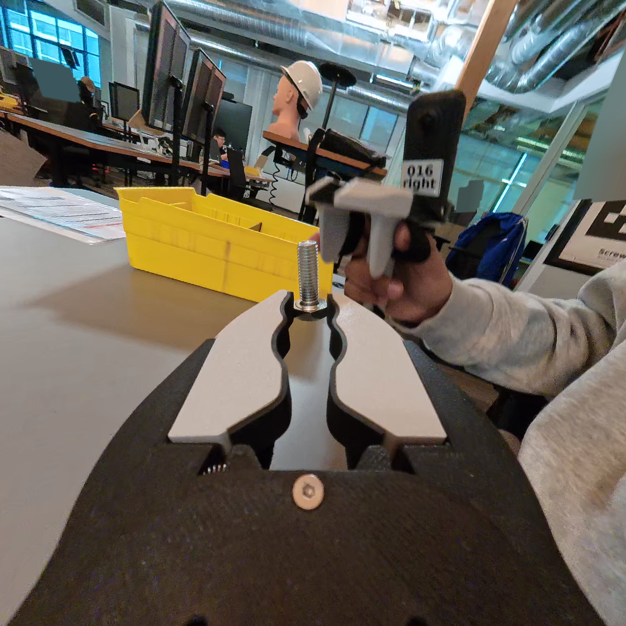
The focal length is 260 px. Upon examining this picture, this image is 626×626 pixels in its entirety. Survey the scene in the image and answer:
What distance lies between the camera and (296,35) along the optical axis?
3.967 meters

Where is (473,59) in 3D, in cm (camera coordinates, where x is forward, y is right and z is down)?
(209.9, 128.1, -202.6)

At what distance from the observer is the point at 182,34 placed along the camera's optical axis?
2.923 ft

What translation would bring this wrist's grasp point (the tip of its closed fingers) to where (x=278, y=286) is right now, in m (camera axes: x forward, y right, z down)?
(0.225, -0.046, -0.028)

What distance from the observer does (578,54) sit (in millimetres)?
2699

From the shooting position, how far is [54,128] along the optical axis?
1.686 m

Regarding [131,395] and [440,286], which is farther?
[440,286]

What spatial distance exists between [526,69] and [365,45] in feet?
7.435

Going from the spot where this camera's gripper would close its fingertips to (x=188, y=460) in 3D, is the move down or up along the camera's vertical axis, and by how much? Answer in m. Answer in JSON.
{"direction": "down", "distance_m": 0.042}

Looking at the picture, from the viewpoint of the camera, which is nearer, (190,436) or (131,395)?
(190,436)

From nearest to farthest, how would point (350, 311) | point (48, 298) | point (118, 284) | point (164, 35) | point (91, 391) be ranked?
1. point (350, 311)
2. point (91, 391)
3. point (48, 298)
4. point (118, 284)
5. point (164, 35)

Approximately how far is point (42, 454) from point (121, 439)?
0.486 ft

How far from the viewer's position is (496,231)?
1.974 m

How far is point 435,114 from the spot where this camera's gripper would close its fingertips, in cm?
20.1

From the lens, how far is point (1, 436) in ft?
0.498

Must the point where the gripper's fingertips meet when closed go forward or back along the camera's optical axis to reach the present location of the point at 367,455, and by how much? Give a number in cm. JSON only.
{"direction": "back", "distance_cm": 8.5}

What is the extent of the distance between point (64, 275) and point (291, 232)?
13.66 inches

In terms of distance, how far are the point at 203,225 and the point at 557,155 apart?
422.4 cm

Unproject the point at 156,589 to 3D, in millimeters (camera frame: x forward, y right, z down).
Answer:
(39, -23, 41)

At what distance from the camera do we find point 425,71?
153.46 inches

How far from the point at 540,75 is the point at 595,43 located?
0.492 m

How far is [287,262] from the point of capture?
1.144 ft

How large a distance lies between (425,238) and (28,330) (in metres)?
0.332

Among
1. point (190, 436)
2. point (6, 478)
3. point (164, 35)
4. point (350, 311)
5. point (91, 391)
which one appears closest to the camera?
point (190, 436)

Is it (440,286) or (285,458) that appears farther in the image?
(440,286)

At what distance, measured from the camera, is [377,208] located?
0.158m

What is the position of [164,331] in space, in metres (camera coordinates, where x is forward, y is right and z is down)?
(0.274, -0.155, 0.019)
